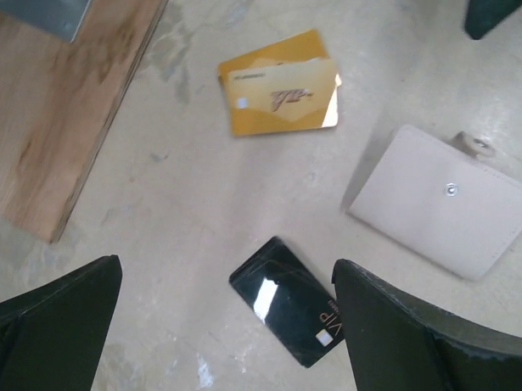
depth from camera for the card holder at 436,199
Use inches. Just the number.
10.1
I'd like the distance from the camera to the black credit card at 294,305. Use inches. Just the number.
11.3
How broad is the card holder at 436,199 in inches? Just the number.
4.1
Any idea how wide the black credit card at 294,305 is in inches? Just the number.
2.1
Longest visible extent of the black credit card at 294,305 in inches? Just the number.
3.7
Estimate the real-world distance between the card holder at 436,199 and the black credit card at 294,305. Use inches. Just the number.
5.2
